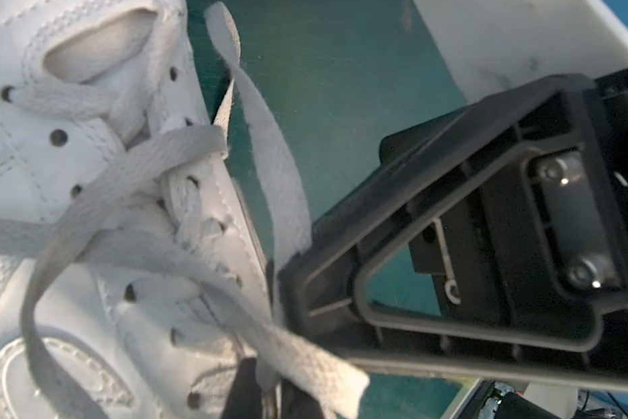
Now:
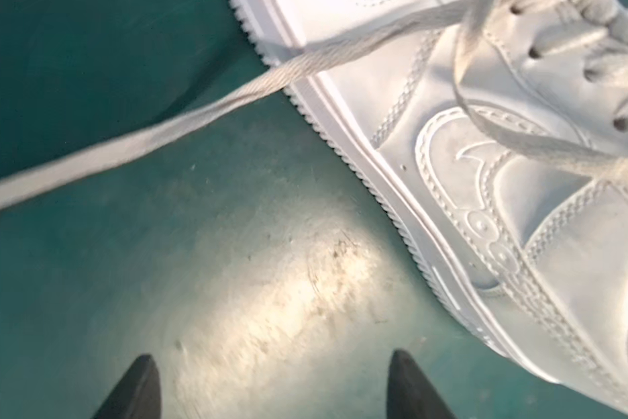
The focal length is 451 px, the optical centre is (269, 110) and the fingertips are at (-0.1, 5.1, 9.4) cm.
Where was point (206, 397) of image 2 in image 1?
out of view
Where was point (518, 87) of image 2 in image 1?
[108, 329]
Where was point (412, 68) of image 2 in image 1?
out of view
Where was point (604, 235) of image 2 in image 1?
out of view
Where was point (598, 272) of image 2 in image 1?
out of view
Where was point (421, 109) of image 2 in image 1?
[1, 326]
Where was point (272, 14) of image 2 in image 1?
out of view
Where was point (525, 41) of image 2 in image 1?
[124, 279]
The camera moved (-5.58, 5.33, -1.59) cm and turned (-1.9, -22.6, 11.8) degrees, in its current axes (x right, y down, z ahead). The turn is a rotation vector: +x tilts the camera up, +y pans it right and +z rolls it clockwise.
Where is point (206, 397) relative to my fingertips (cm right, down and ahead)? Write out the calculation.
Match in image 1: out of view, so can't triangulate
Depth ≈ 18.1 cm
Right of the camera ≈ -2.5 cm
Down from the camera ≈ 10.6 cm
Offset = (right, down, depth) - fingertips = (-2.5, 10.6, 18.1) - (-0.1, 5.1, 9.4) = (-2.4, 5.5, 8.7) cm
Between the fingers? no
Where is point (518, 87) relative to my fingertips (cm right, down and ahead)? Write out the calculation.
Match in image 1: (108, 329)
Lens distortion: small
With the camera's turn undone = (108, 329) rotated by (1.9, 22.6, -11.8) degrees = (335, 311)
Parallax in y = 311 - 87 = 224 px
Pixels from centre = 311 - 110 = 201 px
Depth = (focal length · move down - pixels from centre · move ahead) / parallax = (451 · 5.33 - 201 · (-1.59)) / 224 = (2403.83 - (-319.59)) / 224 = 2723.42 / 224 = 12.2 cm
Right of the camera = (x - centre x) · depth / focal length = (518 - 269) · 12.2 / 451 = 6.7 cm
Down from the camera = (y - centre y) · depth / focal length = (87 - 110) · 12.2 / 451 = -0.6 cm
Offset = (right, down, depth) - fingertips = (6.7, -0.6, 12.2) - (-0.1, 5.1, 9.4) = (6.8, -5.7, 2.8) cm
Between the fingers? no
